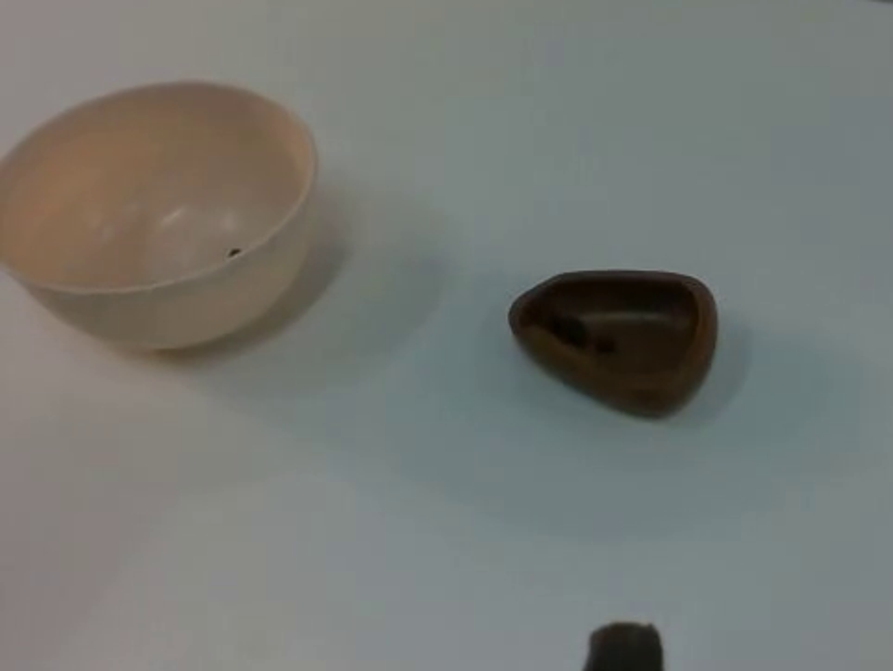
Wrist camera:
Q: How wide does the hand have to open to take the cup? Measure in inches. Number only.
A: 3.4
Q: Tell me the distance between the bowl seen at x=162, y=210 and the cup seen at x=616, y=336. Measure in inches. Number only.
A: 9.5
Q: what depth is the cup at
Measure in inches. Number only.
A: 20.4
